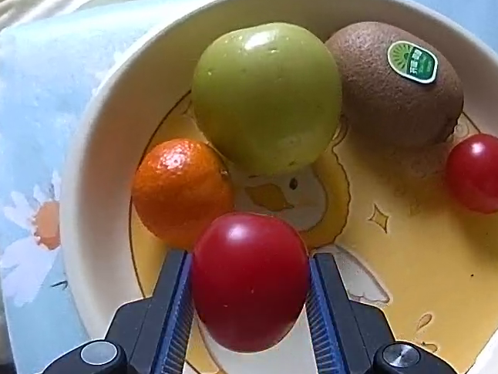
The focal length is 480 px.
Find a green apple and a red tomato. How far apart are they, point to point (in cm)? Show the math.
Green apple: pixel (264, 91), depth ≈ 15.4 cm
Red tomato: pixel (252, 265), depth ≈ 10.7 cm
Gap across the image ≈ 4.5 cm
Depth gap = 15.4 - 10.7 = 4.7 cm
Total distance = √(gap across the image² + depth gap²) = √(4.5² + 4.7²) = 6.5 cm
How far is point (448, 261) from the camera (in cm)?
17.7
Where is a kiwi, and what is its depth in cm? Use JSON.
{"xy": [410, 109], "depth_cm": 17.4}
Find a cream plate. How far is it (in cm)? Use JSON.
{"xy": [402, 244], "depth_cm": 17.9}
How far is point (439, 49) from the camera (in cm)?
20.5
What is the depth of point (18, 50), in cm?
21.8
